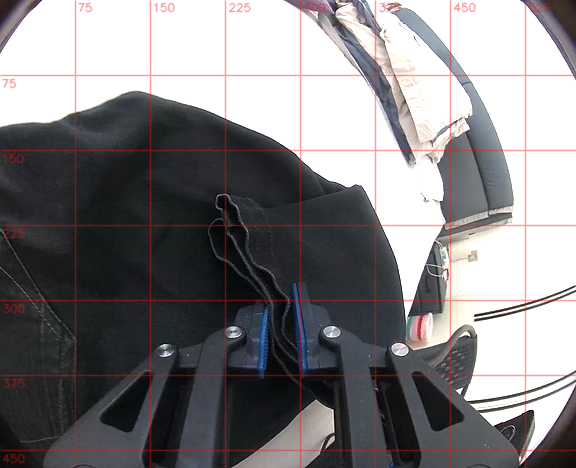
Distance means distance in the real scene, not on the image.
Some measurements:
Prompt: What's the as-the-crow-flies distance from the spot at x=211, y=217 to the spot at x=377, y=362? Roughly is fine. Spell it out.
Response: five inches

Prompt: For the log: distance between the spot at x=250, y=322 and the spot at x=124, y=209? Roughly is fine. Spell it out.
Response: three inches

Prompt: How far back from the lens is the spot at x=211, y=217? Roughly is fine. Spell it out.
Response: five inches

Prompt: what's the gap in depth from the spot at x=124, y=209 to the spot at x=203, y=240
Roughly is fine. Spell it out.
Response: one inch

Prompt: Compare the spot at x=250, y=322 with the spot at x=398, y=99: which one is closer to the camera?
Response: the spot at x=250, y=322

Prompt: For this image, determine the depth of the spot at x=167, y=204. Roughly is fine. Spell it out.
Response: five inches

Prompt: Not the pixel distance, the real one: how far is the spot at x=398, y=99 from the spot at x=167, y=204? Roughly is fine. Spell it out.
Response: thirty-eight inches

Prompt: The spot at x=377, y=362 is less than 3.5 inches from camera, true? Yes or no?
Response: yes

